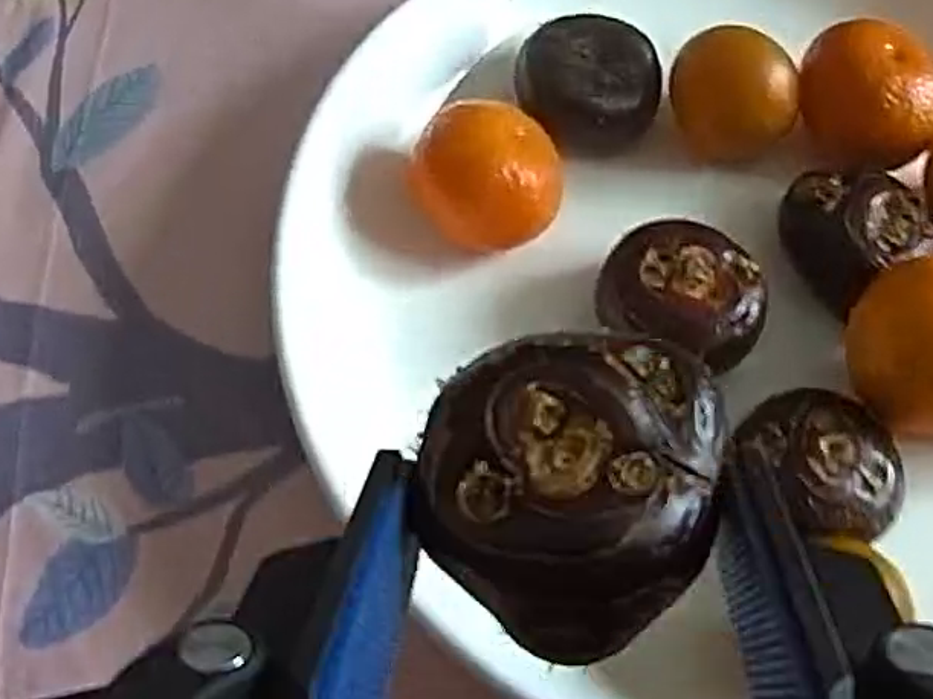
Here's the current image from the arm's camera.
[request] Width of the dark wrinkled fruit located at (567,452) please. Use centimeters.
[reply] The dark wrinkled fruit located at (567,452) has a width of 3.7 cm.
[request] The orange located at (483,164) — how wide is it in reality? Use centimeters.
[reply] A gripper closing on the orange located at (483,164) needs an opening of about 3.7 cm.
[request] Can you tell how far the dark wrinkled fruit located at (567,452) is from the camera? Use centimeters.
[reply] In camera coordinates, the dark wrinkled fruit located at (567,452) has a depth of 11.0 cm.
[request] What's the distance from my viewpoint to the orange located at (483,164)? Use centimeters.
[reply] The orange located at (483,164) sits 21.8 cm from the camera.
